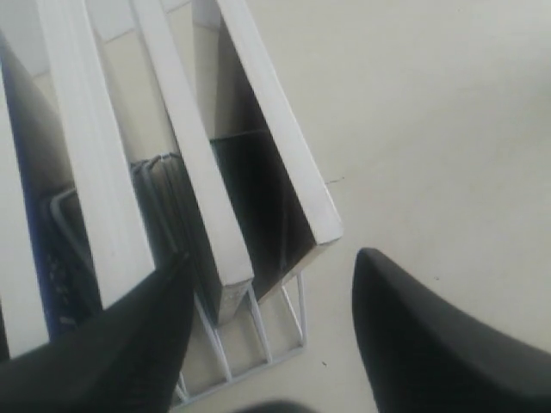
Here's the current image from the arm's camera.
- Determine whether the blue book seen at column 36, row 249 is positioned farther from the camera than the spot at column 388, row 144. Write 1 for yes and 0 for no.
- 0
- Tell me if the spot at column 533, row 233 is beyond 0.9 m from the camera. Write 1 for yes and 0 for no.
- 0
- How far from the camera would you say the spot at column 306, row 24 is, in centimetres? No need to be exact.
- 42 cm
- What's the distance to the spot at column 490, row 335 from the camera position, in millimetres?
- 75 mm
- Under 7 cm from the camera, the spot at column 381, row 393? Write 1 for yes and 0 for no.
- 0
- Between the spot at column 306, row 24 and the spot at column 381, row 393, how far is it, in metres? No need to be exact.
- 0.38 m
